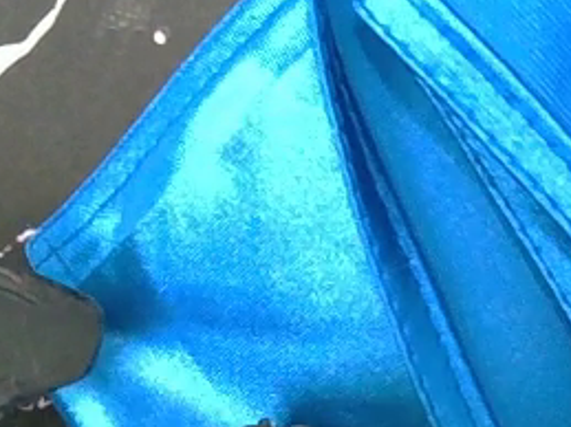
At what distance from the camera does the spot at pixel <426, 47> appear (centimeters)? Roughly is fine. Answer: 14
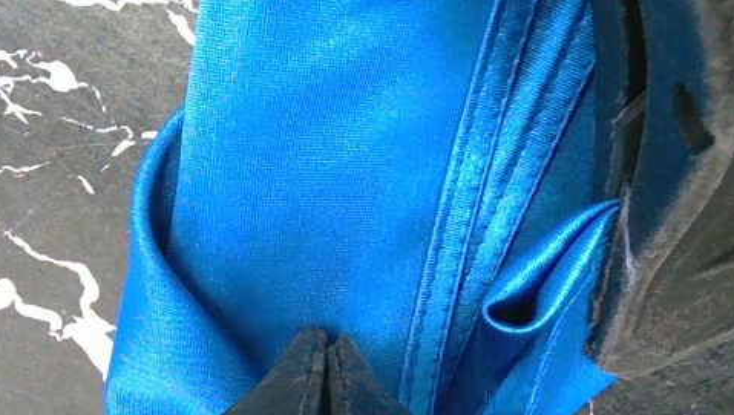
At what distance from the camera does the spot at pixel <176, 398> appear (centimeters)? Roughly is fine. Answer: 13
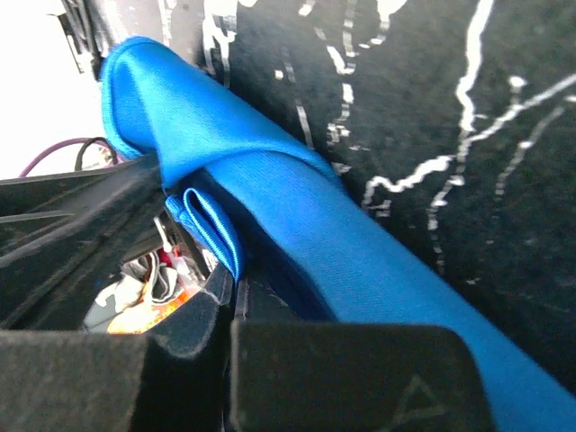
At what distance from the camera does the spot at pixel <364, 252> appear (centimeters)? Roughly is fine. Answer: 8
